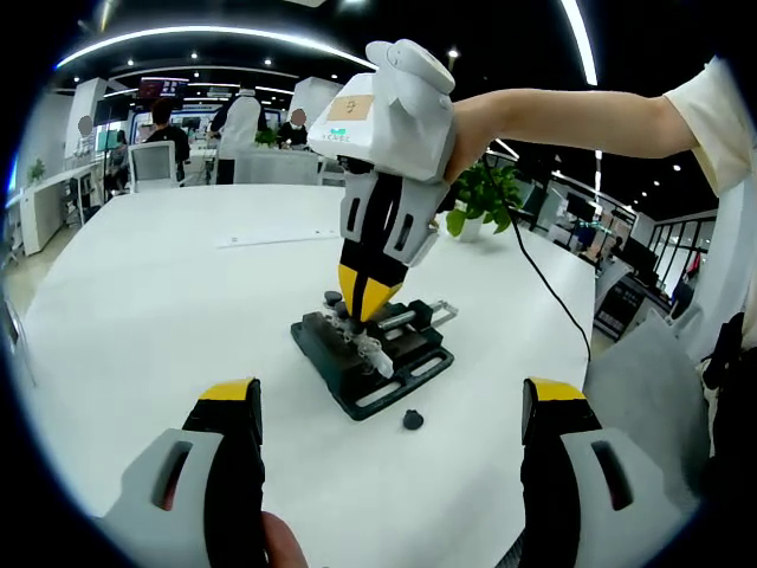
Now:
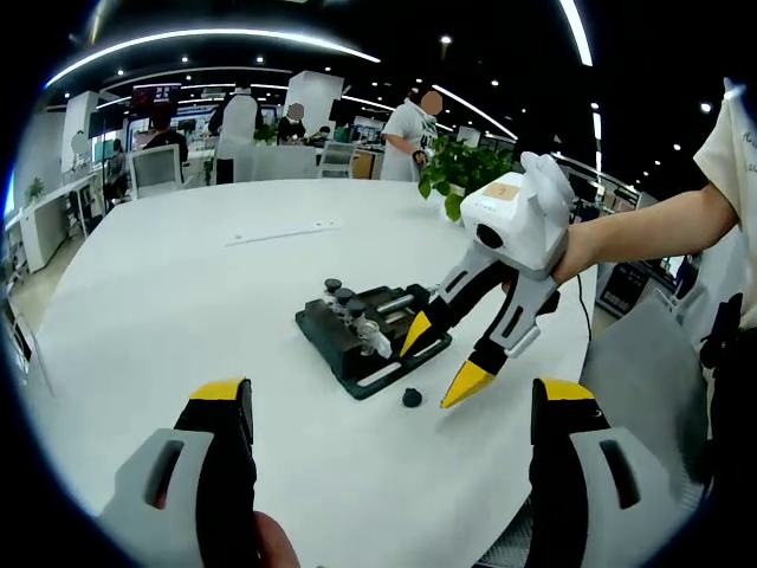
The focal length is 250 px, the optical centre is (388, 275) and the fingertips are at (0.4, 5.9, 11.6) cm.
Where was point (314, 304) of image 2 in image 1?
[311, 317]
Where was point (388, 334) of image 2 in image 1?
[390, 352]
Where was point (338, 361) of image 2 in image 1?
[336, 379]
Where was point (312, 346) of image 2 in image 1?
[308, 361]
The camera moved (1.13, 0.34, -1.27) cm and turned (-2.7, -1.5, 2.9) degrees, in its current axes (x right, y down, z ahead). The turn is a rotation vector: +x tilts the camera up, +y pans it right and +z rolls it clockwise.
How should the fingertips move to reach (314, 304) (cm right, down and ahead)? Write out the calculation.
In image 1: (311, 317)
Lens distortion: small
Corrected for the turn = (311, 317) rotated by (2.7, 1.5, -2.9) degrees = (321, 308)
Shift in x = 321 - 314 = 7 px, too small to triangulate
Estimated depth ~ 25.9 cm
Right of the camera ~ -8.0 cm
Down from the camera ~ 3.2 cm
Offset = (right, down, depth) - fingertips = (-8.0, 3.2, 25.9) - (0.4, 5.9, 11.6) = (-8.4, -2.7, 14.3) cm
Is that point where the fingertips would close? no
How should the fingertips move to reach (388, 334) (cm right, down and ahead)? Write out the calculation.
In image 1: (390, 352)
Lens distortion: small
Corrected for the turn = (390, 352) rotated by (2.7, 1.5, -2.9) degrees = (400, 339)
Shift in x = 400 - 388 = 12 px
Pixels from centre = 400 - 388 = 12 px
Depth = (focal length * move right - pixels from centre * move ahead) / shift = (250 * 1.13 - 12 * (-1.27)) / 12 = (282.5 - (-15.24)) / 12 = 297.74 / 12 = 24.8 cm
Right of the camera = (x - centre x) * depth / focal length = (388 - 388) * 24.8 / 250 = 0.0 cm
Down from the camera = (y - centre y) * depth / focal length = (334 - 275) * 24.8 / 250 = 5.9 cm
Offset = (right, down, depth) - fingertips = (0.0, 5.9, 24.8) - (0.4, 5.9, 11.6) = (-0.4, 0.0, 13.2) cm
Is that point where the fingertips would close? no
